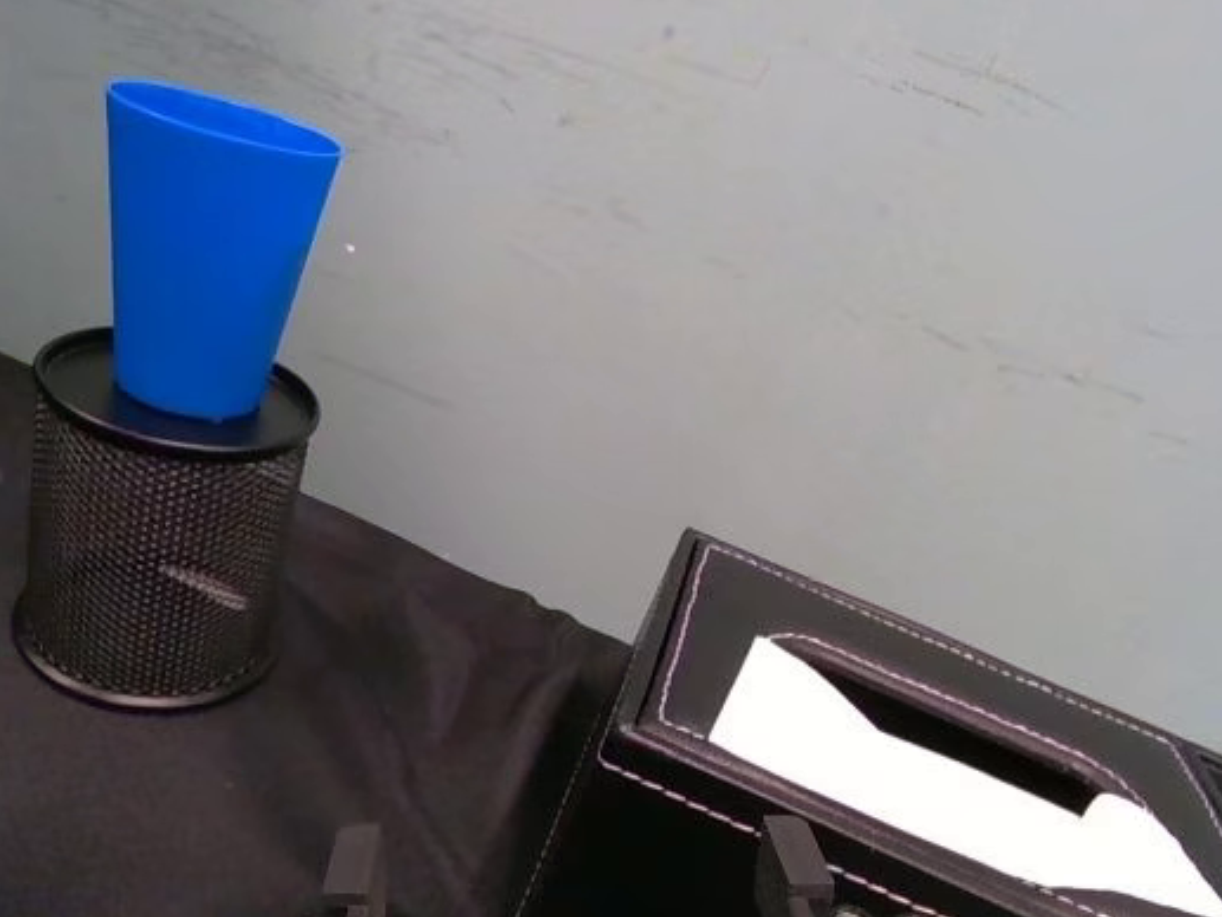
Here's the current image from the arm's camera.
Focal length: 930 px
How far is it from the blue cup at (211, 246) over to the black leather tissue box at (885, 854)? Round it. about 22 cm
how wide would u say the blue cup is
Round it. about 5 cm
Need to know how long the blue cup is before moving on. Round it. about 9 cm
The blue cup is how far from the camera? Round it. about 24 cm
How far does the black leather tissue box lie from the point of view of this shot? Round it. about 20 cm
